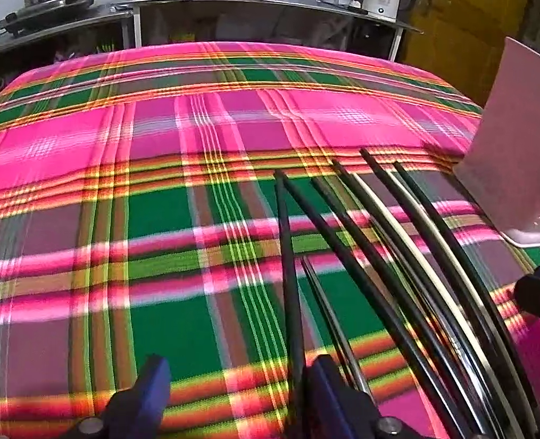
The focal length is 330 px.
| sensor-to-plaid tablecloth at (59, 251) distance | 0.14 m |
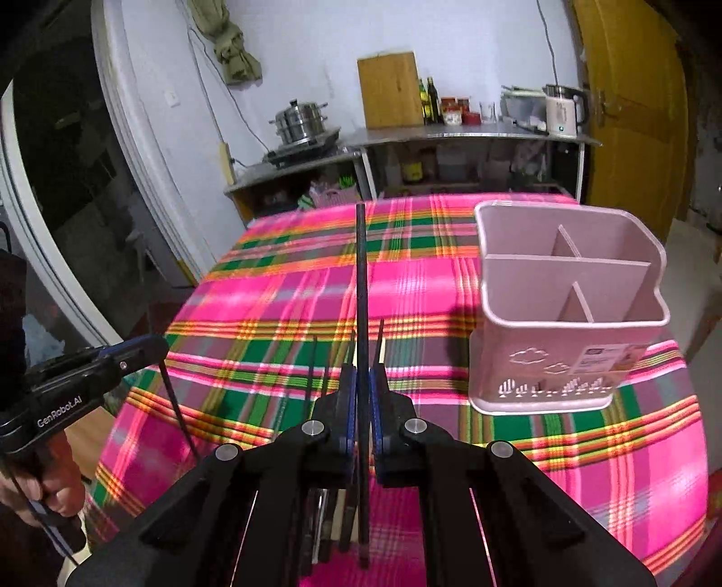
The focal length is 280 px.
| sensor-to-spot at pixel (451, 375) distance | 0.24 m |
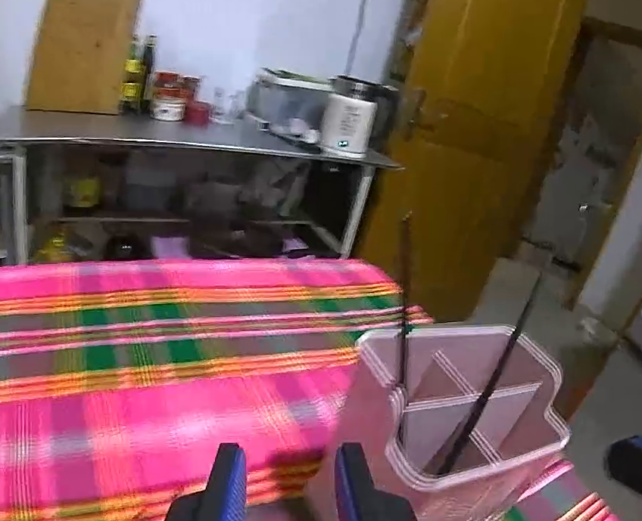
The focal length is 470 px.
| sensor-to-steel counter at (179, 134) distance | 1.22 m |
